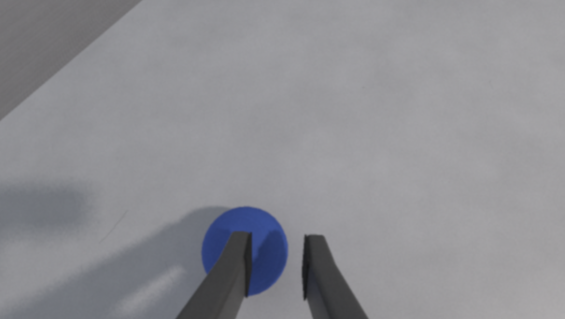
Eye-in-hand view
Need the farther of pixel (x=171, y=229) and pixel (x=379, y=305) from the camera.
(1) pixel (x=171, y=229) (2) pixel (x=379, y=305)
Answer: (1) pixel (x=171, y=229)
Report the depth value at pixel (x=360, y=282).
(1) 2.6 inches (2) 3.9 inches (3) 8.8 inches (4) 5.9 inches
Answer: (4) 5.9 inches
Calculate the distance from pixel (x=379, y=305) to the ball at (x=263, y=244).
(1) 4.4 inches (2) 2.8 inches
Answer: (2) 2.8 inches
